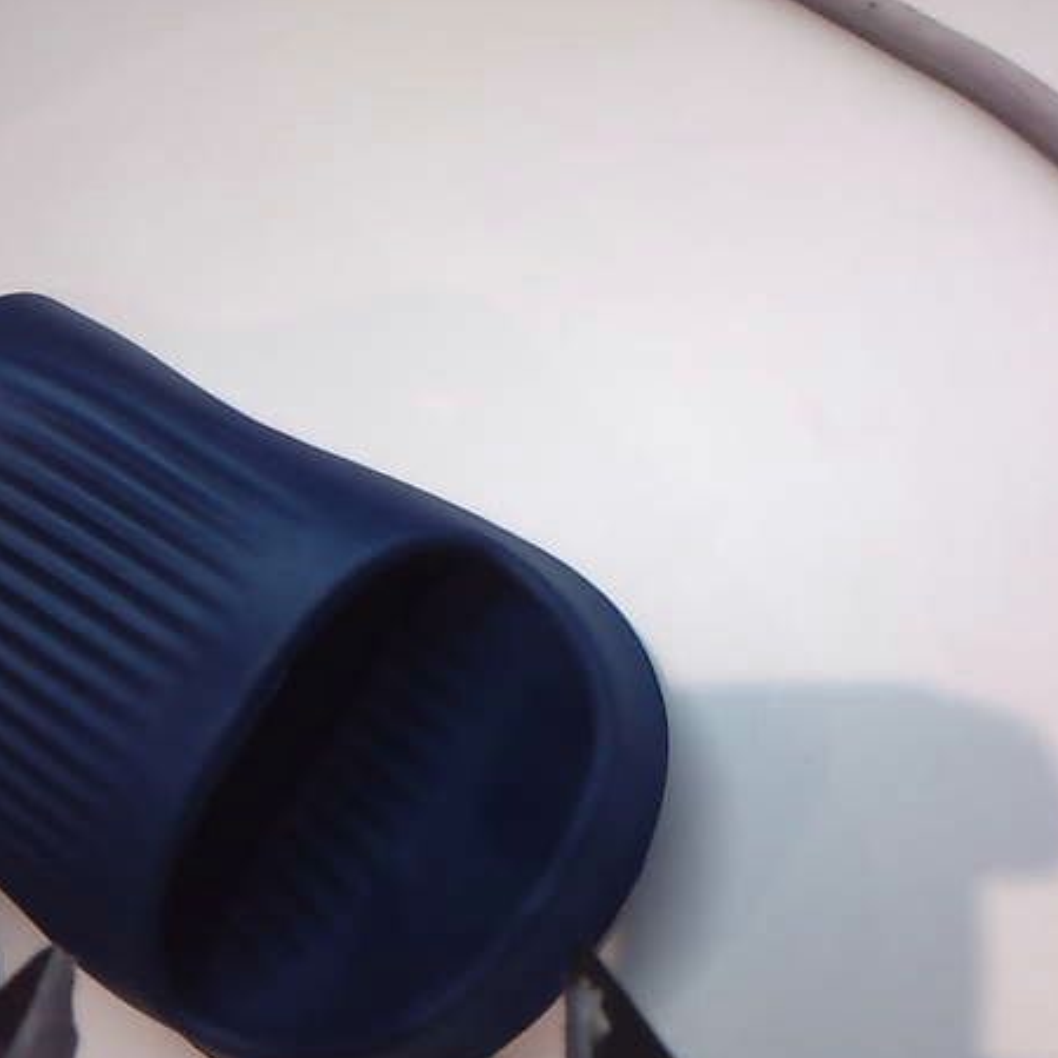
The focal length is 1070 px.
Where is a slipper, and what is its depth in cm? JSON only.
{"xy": [302, 746], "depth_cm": 19.3}
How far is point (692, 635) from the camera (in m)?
0.188
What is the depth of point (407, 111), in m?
0.269
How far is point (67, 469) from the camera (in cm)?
18.2
